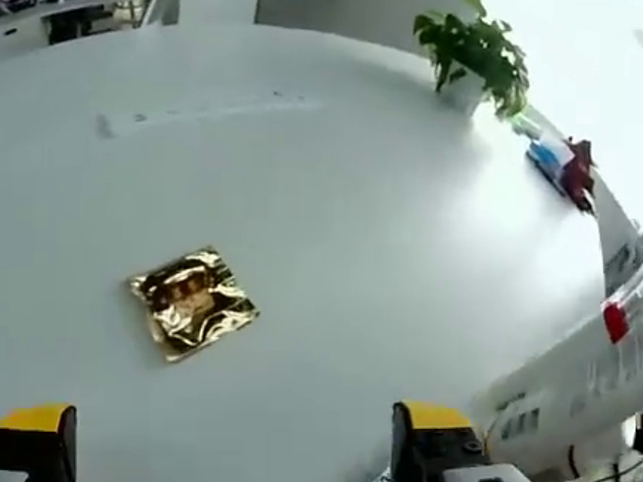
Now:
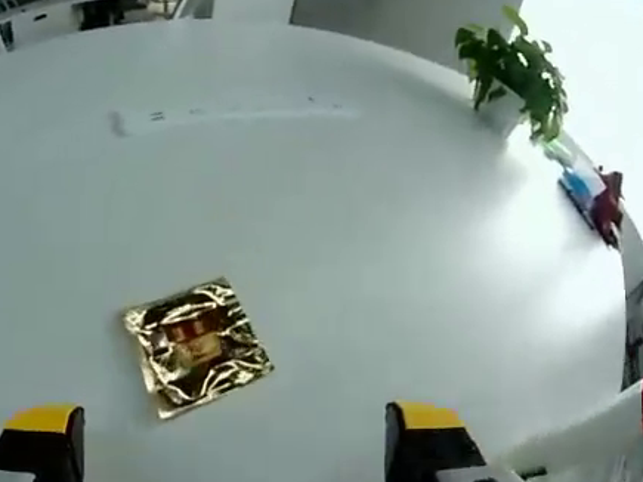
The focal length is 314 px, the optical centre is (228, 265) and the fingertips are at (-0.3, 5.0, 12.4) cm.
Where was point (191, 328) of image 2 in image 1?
[187, 287]
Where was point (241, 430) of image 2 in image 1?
[238, 369]
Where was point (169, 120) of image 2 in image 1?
[151, 120]
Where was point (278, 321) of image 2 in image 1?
[264, 285]
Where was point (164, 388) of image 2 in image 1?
[169, 337]
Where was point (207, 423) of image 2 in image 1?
[207, 367]
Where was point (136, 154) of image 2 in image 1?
[122, 153]
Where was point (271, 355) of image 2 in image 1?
[257, 305]
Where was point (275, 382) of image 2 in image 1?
[263, 326]
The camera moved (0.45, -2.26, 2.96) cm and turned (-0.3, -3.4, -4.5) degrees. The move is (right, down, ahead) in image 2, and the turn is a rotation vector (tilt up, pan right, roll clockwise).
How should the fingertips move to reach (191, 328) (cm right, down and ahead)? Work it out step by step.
Same point in image 1: (187, 287)
Lens distortion: small
With the camera's turn undone = (187, 287) rotated by (0.3, 3.4, 4.5) degrees = (204, 283)
Shift in y = 283 − 328 = -45 px
Pixels from centre = 283 − 265 = 18 px
Depth = (focal length × move down − pixels from centre × move ahead) ÷ shift = (314 × (-2.26) − 18 × 2.96) ÷ (-45) = (-709.64 − 53.28) ÷ (-45) = -762.92 ÷ (-45) = 17.0 cm
Right of the camera = (x − centre x) × depth ÷ focal length = (191 − 228) × 17.0 ÷ 314 = -2.0 cm
Down from the camera = (y − centre y) × depth ÷ focal length = (328 − 265) × 17.0 ÷ 314 = 3.4 cm
From the fingertips = (right, down, depth) − fingertips = (-2.0, 3.4, 17.0) − (-0.3, 5.0, 12.4) = (-1.7, -1.6, 4.6) cm
If I closed now, would that point be between the fingertips? no
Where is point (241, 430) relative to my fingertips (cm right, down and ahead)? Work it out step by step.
Same point in image 1: (238, 369)
Lens distortion: too large to triangulate
Depth by eye ≈ 13.7 cm
Right of the camera ≈ 0.6 cm
Down from the camera ≈ 8.0 cm
From the fingertips = (right, down, depth) − fingertips = (0.6, 8.0, 13.7) − (-0.3, 5.0, 12.4) = (0.9, 3.0, 1.3) cm
If I closed now, would that point be between the fingertips? no
